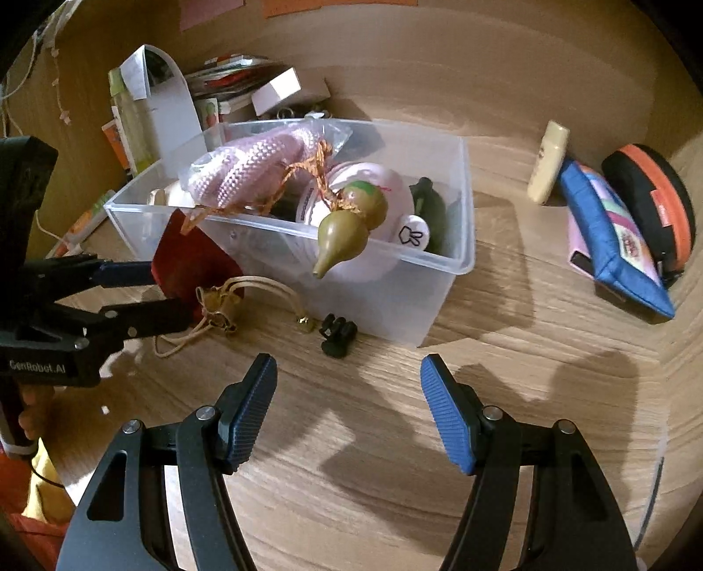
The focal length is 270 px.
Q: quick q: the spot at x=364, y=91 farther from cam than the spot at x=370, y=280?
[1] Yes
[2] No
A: [1] Yes
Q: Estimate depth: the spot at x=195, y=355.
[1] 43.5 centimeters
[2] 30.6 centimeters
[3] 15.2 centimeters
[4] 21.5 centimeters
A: [3] 15.2 centimeters
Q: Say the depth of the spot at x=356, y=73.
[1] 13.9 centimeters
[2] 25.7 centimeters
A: [2] 25.7 centimeters
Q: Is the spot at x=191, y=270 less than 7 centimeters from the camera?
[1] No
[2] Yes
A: [1] No
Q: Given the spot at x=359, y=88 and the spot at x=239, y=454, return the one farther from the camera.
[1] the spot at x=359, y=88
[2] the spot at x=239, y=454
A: [1] the spot at x=359, y=88
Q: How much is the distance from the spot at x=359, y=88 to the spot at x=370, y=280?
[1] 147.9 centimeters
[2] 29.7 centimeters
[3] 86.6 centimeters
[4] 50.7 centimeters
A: [2] 29.7 centimeters
